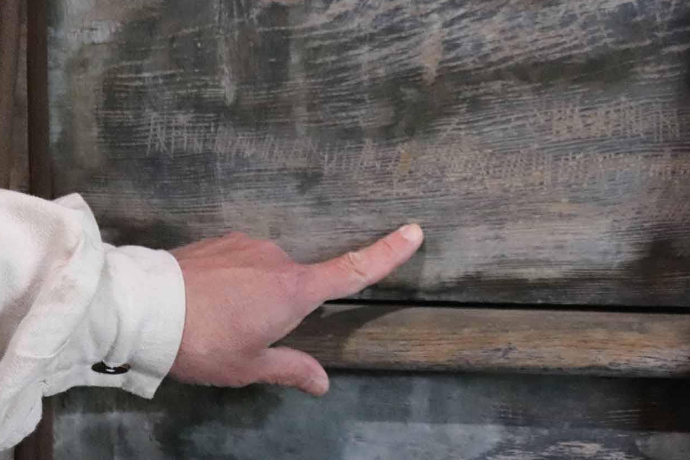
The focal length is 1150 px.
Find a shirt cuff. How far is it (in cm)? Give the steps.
Pixel: (127, 324)
Edge pixels: (95, 385), (167, 252)
Span in the image = sqrt((167 - 95)**2 + (385 - 252)**2) = 151 px
Actual span ~ 10.2 cm
Distance from the camera = focal length * actual span / span in the image = 1150 * 10.2 / 151 = 77.7 cm
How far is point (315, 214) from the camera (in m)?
0.92
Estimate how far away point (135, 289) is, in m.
0.77
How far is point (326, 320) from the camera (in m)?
0.91
